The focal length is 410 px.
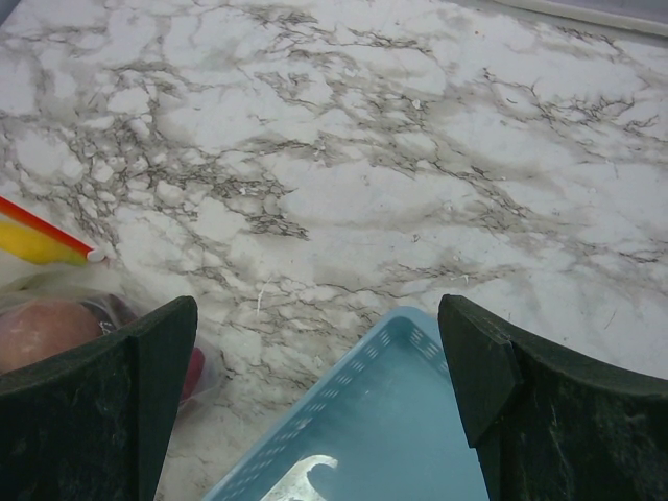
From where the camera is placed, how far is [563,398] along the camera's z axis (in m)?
0.071

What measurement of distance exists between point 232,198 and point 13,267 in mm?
201

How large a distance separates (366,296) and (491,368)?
0.274 m

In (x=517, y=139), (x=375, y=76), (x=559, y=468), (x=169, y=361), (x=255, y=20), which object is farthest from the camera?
(x=255, y=20)

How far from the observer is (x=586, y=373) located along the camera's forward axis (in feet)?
0.248

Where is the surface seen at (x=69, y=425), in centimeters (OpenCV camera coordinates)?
(-5.0, 3.2, 7.6)

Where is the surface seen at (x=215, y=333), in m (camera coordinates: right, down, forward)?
(-0.113, 0.076, 0.385)

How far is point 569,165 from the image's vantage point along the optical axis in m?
0.389

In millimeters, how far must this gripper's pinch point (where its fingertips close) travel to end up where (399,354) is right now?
222

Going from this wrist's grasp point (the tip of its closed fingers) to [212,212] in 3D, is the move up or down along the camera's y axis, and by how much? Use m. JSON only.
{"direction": "up", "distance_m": 0.060}

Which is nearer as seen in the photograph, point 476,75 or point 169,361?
point 169,361

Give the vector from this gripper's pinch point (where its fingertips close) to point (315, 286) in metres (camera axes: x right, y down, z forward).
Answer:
(-0.012, 0.014, 0.237)

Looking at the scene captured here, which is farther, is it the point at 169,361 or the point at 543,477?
the point at 169,361

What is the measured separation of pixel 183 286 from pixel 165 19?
36.4cm

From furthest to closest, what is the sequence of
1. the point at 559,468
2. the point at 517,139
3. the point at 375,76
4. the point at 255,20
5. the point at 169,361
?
the point at 255,20, the point at 375,76, the point at 517,139, the point at 169,361, the point at 559,468

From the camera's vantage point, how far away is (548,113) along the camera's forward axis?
1.342 ft

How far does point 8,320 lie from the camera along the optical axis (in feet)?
0.910

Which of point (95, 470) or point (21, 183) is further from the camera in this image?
point (21, 183)

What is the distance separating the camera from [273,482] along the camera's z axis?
0.333 m

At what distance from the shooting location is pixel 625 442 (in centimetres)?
5.8

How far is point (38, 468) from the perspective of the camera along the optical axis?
2.68 inches

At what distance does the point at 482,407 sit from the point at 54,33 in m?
0.691

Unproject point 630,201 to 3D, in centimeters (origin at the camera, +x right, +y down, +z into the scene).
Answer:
(26.9, -4.6, 37.0)

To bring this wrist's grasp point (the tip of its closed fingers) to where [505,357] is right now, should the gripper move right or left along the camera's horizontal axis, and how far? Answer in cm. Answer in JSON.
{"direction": "right", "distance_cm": 4.6}

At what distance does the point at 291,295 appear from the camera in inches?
15.21

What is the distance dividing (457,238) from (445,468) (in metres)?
0.194

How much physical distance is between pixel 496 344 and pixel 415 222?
0.985 feet
